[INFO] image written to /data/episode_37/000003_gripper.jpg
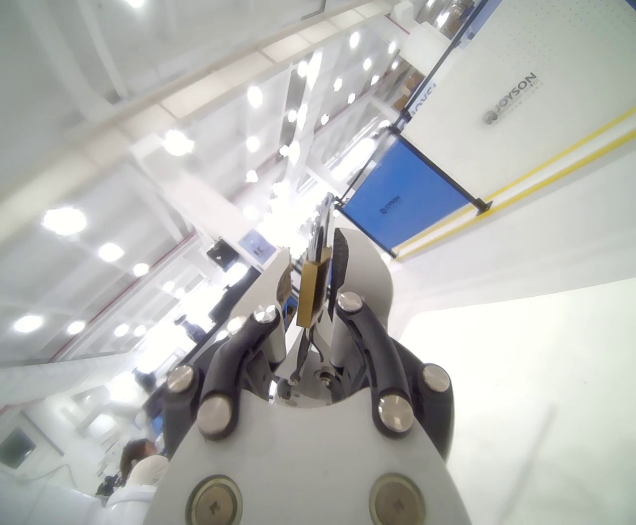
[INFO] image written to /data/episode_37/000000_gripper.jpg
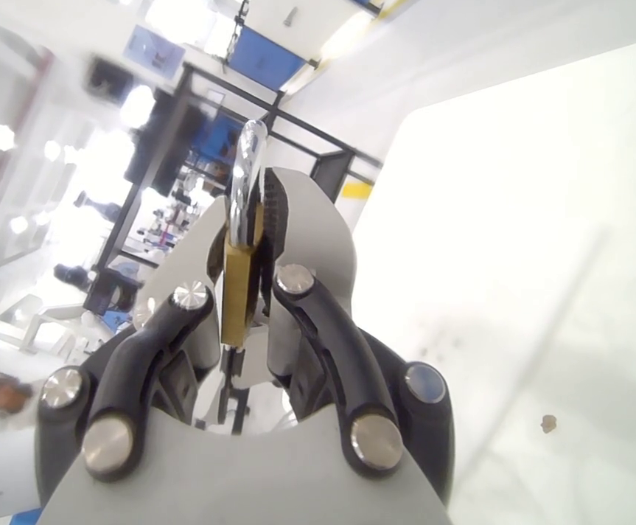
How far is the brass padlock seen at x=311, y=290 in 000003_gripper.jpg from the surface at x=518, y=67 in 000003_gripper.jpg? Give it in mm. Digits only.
2268
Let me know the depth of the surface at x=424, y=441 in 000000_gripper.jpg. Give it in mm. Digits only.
87
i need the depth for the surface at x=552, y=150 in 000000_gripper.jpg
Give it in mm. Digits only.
399
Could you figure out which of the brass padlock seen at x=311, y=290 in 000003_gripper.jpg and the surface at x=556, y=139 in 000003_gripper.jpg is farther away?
surface at x=556, y=139 in 000003_gripper.jpg
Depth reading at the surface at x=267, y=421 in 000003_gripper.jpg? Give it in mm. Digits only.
67
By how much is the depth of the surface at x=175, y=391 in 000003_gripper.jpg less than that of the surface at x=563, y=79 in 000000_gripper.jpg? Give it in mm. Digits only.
332
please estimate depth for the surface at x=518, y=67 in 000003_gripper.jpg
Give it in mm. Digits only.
1434
